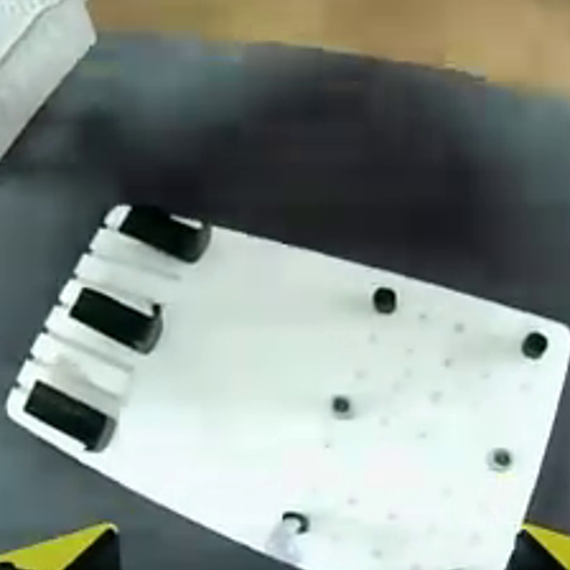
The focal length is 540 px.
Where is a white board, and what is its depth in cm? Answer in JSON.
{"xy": [410, 482], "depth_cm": 24.9}
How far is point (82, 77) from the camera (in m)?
0.422
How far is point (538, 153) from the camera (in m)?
0.314
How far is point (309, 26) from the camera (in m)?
1.492
